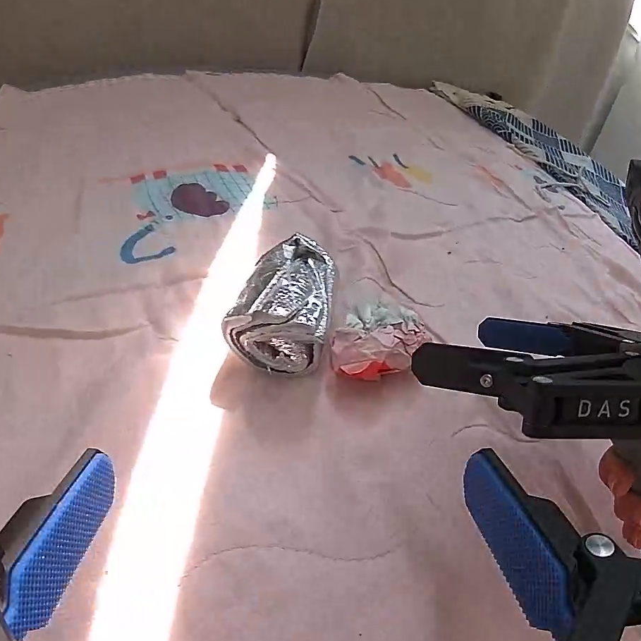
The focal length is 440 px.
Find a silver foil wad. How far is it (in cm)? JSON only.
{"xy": [278, 323], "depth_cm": 20.9}
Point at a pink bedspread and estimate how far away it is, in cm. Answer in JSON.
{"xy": [0, 288], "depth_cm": 24.6}
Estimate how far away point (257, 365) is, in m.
0.237
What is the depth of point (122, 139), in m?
0.414
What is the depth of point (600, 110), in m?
1.129
